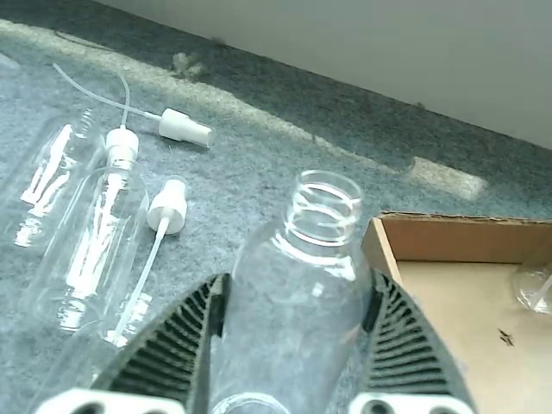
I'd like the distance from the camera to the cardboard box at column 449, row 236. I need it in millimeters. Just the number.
252
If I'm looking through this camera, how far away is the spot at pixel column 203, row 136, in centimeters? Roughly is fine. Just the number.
31
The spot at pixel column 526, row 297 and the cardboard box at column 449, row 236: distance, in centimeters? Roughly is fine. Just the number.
7
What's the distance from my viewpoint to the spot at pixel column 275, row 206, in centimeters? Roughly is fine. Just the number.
28
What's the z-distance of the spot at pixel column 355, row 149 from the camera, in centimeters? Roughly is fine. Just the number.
35
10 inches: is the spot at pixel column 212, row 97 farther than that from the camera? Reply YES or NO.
YES.
